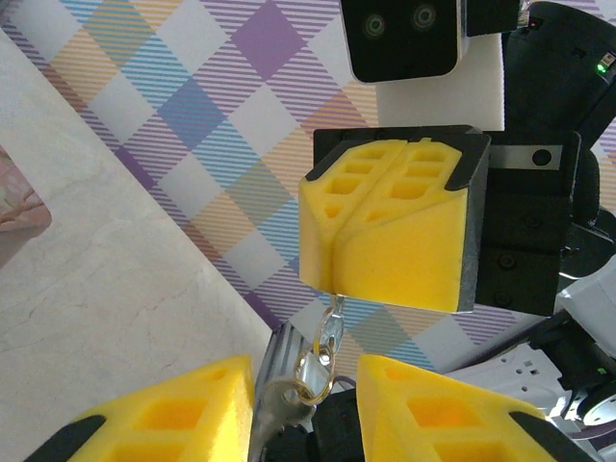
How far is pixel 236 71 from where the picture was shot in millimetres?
619

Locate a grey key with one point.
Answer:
(274, 416)

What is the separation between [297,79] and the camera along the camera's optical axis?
61.4 centimetres

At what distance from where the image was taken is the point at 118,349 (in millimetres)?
377

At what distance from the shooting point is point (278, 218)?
68.1 centimetres

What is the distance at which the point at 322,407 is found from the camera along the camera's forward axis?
0.41 meters

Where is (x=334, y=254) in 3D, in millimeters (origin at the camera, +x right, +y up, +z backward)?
(7, -5, -88)

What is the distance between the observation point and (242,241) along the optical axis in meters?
0.70

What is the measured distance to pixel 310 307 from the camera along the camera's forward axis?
2.374ft

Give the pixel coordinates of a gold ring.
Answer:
(316,382)

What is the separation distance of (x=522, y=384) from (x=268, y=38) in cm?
58.3

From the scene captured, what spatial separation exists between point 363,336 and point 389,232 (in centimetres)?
67.8

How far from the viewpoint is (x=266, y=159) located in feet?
2.15

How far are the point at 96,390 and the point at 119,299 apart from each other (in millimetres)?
111

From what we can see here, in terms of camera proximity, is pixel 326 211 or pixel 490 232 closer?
pixel 326 211

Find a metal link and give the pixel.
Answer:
(332, 327)

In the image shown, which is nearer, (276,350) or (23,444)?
(23,444)

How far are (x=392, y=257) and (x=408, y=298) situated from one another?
12 mm

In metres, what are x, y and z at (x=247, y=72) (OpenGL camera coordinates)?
(-0.090, 0.262, -0.618)

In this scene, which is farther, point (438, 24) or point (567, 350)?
point (567, 350)
